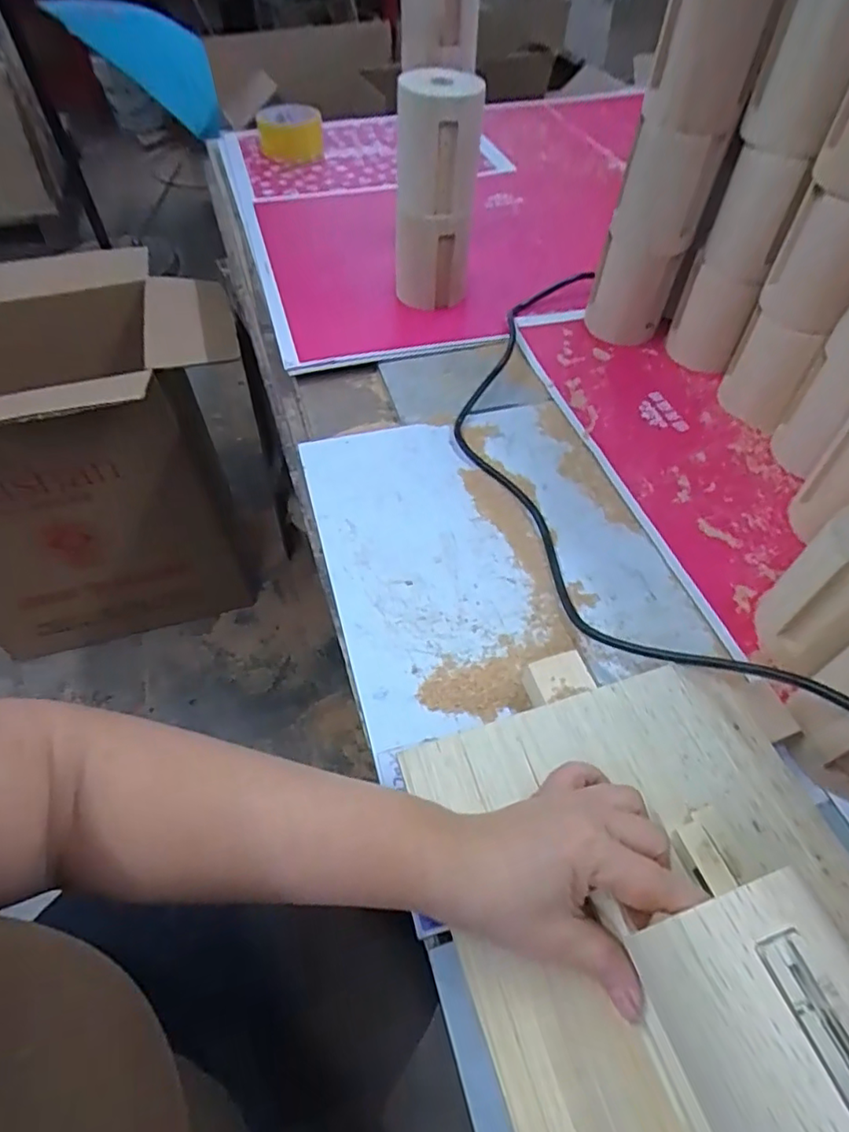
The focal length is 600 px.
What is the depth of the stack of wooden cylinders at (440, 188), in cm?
65.1
